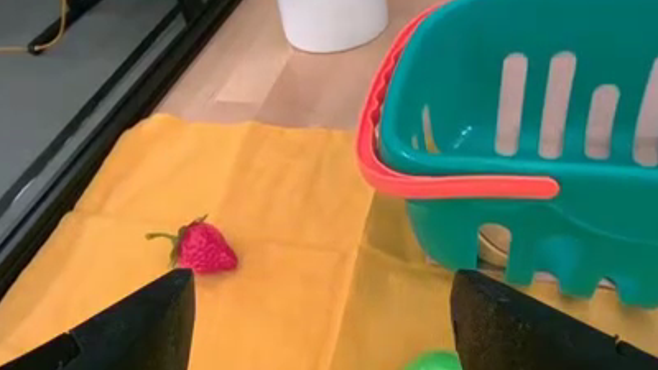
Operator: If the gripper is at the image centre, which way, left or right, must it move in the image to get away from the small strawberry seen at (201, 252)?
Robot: Right.
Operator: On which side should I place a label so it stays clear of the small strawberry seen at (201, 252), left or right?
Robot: Right.
